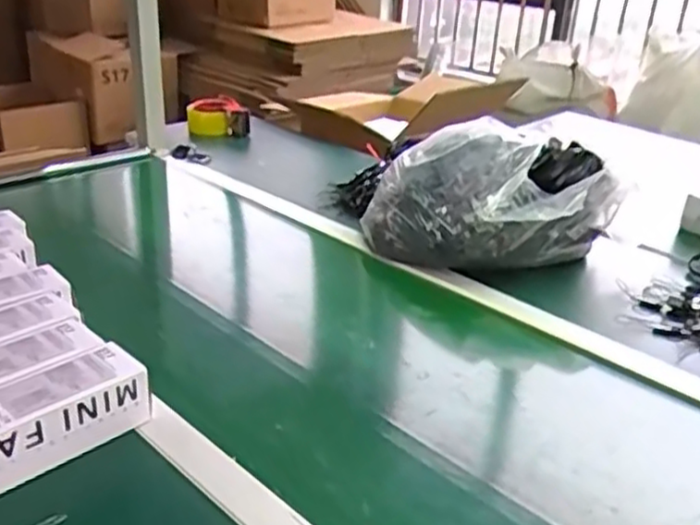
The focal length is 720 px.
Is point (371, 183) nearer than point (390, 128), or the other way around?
point (371, 183)

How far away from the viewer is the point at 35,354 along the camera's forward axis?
2.189 feet

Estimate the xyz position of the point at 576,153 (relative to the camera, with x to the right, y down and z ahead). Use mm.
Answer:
(306, -147, 978)

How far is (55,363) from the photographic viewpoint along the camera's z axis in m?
0.66

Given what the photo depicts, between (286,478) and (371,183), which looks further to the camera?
(371,183)

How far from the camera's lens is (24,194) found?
1.28 m

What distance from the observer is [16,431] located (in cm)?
57.7

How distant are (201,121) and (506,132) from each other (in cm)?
76.5

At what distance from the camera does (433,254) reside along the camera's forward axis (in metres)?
1.00

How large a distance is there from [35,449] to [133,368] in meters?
0.10

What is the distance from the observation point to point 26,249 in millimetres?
887

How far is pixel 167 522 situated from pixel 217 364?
0.28m

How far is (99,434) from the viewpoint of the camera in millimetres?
640

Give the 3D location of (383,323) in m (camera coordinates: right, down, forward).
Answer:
(0.051, 0.092, 1.102)

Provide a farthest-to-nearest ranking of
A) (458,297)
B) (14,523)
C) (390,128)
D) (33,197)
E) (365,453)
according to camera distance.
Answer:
(390,128) > (33,197) > (458,297) > (365,453) > (14,523)

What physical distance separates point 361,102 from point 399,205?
3.771 feet

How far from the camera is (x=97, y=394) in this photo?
2.045 feet

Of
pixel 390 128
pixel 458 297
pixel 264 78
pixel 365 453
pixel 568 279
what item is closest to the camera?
pixel 365 453

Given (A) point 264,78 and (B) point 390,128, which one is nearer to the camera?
(B) point 390,128

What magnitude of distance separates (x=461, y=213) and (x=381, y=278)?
19.7cm

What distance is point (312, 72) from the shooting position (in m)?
2.73

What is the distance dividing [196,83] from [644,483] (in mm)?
2530

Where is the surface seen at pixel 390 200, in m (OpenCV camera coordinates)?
(0.058, -0.089, 1.026)
